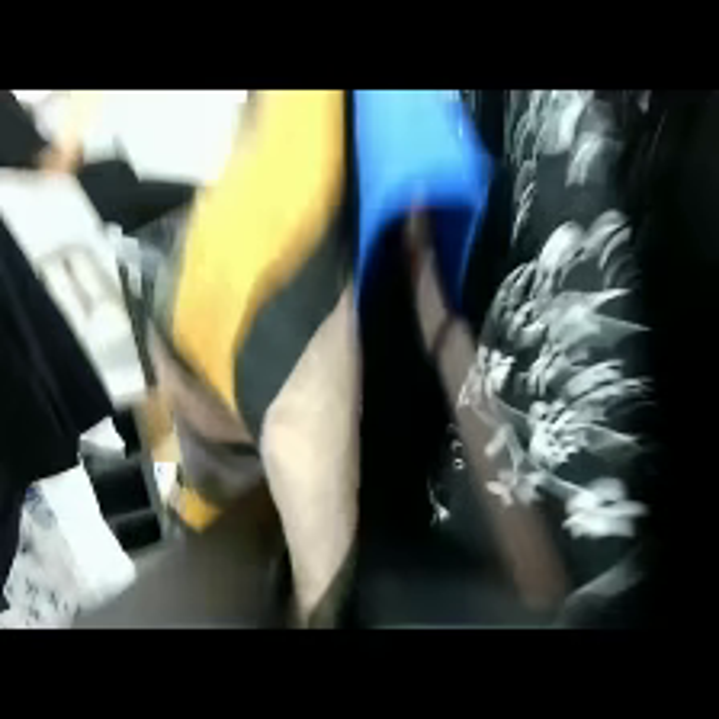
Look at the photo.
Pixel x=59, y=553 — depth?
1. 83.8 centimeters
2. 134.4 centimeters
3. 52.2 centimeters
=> 2.
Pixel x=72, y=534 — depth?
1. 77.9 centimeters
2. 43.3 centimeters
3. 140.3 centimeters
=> 3.
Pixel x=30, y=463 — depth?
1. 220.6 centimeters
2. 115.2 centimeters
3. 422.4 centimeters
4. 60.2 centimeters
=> 2.
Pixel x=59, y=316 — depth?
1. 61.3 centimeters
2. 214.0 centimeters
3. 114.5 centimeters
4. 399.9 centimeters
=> 3.
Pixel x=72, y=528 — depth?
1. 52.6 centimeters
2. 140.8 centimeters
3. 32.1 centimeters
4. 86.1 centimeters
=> 2.
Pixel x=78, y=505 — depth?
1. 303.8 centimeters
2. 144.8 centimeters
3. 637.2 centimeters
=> 2.
